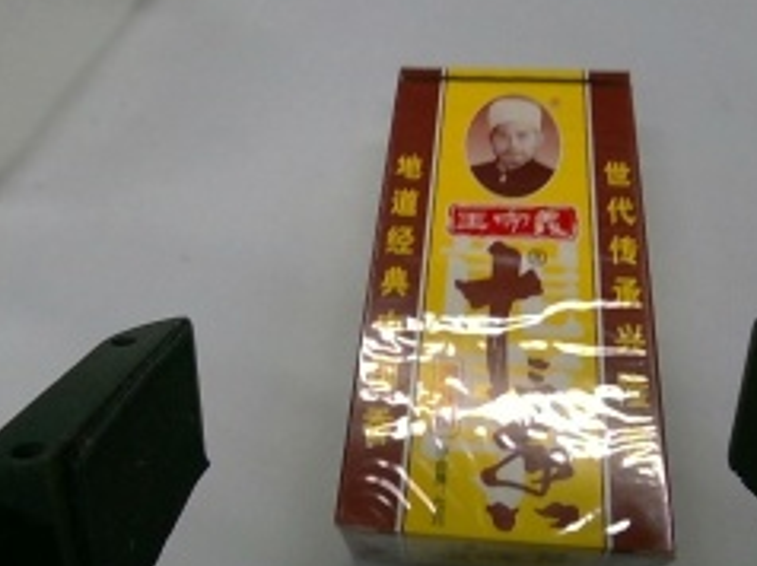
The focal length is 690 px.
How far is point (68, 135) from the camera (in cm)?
20.6
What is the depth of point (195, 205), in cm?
19.1
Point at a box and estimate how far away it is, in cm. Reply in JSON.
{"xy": [504, 462], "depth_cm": 12.5}
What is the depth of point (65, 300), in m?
0.178
